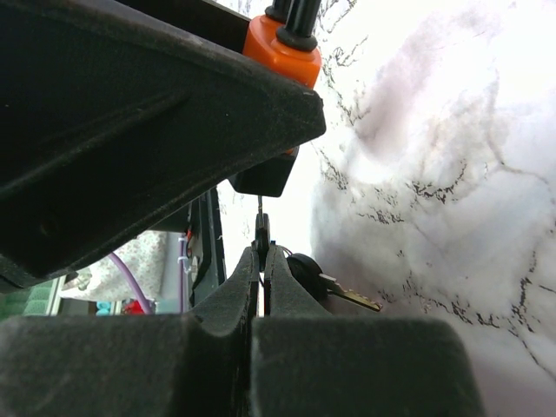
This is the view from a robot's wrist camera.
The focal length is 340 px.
* **distance from camera to the point at (524, 322):** 3 inches.
* **the point at (183, 183) depth:** 3 inches.
* **the point at (493, 229) to the point at (318, 313) straight line:** 2 inches.
